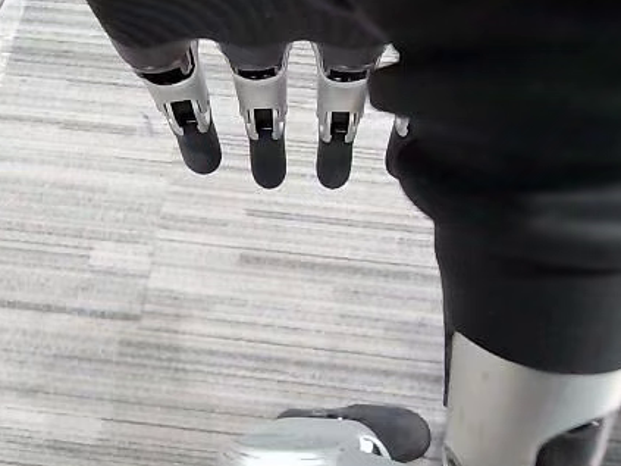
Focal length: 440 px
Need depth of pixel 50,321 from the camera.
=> About 22.9 inches
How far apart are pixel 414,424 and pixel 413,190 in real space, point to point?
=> About 20.7 inches
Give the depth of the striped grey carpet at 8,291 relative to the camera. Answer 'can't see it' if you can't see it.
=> About 23.5 inches
